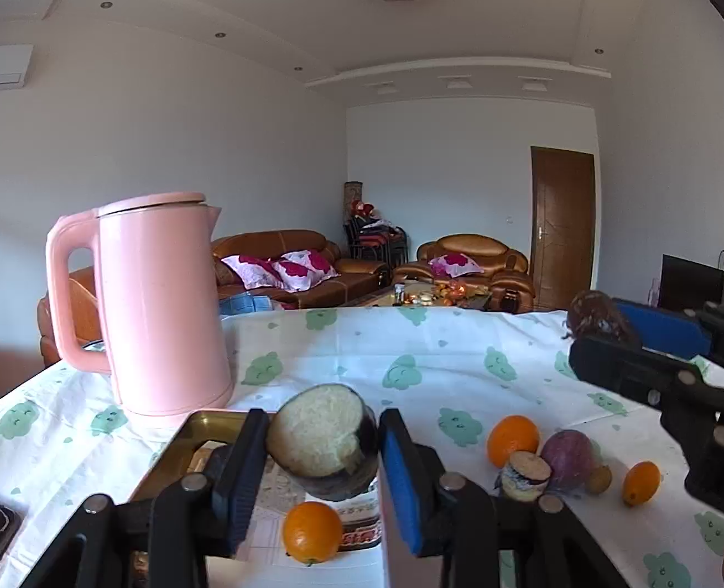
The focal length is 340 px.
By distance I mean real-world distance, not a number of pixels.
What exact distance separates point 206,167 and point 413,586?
3.14 m

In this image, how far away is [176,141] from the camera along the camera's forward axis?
2307mm

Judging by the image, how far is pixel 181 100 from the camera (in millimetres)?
2265

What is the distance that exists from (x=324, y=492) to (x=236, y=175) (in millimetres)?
3324

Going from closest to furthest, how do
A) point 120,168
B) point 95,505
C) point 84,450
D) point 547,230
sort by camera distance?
point 95,505
point 84,450
point 120,168
point 547,230

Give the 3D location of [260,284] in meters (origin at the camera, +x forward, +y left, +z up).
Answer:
(2.366, 0.730, 0.077)

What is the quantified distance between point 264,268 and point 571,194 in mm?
3777

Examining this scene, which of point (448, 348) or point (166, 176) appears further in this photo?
point (166, 176)

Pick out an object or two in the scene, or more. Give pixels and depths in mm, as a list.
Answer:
- smooth pink kettle [162, 308]: 271 mm
- metal tray [179, 452]: 205 mm
- soft tablecloth [444, 352]: 450 mm

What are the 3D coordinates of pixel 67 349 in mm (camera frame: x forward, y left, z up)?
(237, 289, -46)

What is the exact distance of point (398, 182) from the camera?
4482 millimetres

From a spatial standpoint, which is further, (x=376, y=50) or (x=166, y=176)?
(x=376, y=50)

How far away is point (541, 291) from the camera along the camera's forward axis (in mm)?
3967

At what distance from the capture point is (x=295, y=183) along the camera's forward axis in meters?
3.75

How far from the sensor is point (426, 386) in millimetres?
387

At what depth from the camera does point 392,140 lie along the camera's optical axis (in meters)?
4.41

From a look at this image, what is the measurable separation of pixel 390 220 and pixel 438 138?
1343 millimetres

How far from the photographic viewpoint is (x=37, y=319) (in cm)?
128.4
